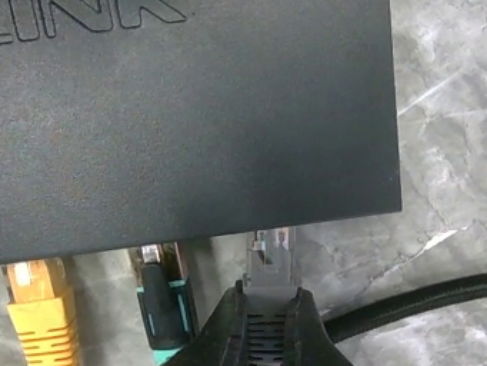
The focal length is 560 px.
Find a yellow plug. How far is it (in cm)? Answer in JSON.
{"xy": [42, 308], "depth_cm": 13.0}
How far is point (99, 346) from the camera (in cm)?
15.4
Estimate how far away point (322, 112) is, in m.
0.116
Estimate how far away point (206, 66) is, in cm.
11.2
